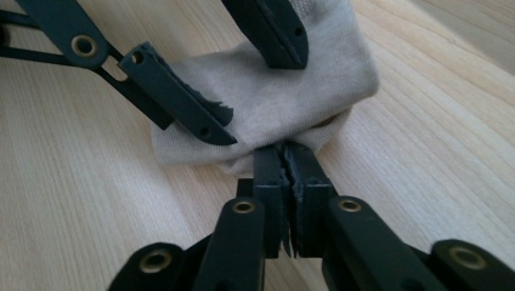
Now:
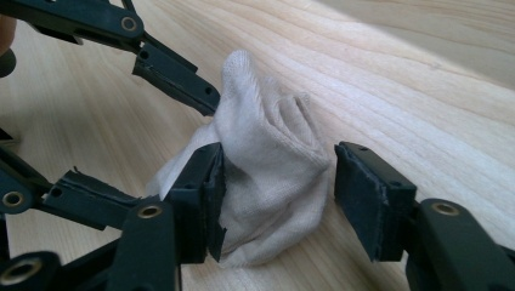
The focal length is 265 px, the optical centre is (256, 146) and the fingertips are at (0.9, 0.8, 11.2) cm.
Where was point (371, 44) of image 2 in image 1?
[398, 9]
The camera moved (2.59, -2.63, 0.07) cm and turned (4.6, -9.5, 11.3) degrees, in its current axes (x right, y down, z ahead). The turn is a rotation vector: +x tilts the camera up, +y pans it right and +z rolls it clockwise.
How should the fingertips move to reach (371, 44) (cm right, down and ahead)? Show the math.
Same point in image 1: (398, 9)
Lens distortion: small
With the camera's turn undone = (398, 9) rotated by (-4.6, 9.5, -11.3) degrees = (421, -8)
Parallax in y = -8 − 44 = -52 px
Pixels from centre = -8 − 146 = -154 px
Depth = (focal length × move down − pixels from centre × move ahead) ÷ parallax = (265 × (-2.63) − (-154) × 0.07) ÷ (-52) = (-696.95 − (-10.78)) ÷ (-52) = -686.17 ÷ (-52) = 13.2 cm
Right of the camera = (x − centre x) × depth ÷ focal length = (371 − 256) × 13.2 ÷ 265 = 5.7 cm
Down from the camera = (y − centre y) × depth ÷ focal length = (44 − 146) × 13.2 ÷ 265 = -5.1 cm
Offset = (right, down, depth) − fingertips = (5.7, -5.1, 13.2) − (0.9, 0.8, 11.2) = (4.8, -5.9, 2.0) cm
Between the fingers? no
